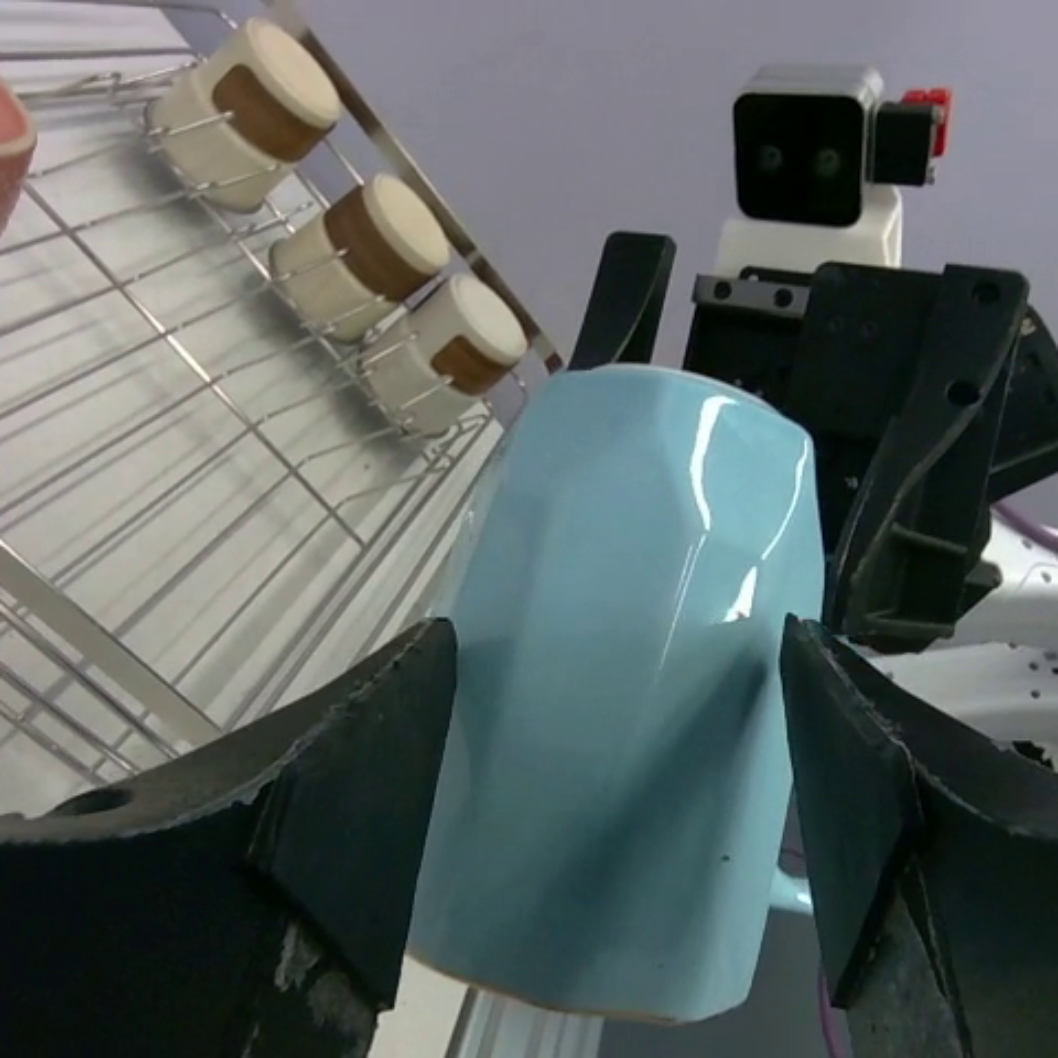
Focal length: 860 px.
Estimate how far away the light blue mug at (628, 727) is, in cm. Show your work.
Actual size ≈ 10.9 cm
Edge pixels: (600, 1013), (664, 368)
Apparent size = √((664 - 600)² + (1013 - 368)²) = 648 px
Distance = focal length × actual size / apparent size = 860 × 10.9 / 648 = 14.5 cm
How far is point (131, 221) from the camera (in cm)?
47.7
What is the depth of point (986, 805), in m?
0.072
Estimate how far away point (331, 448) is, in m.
0.528
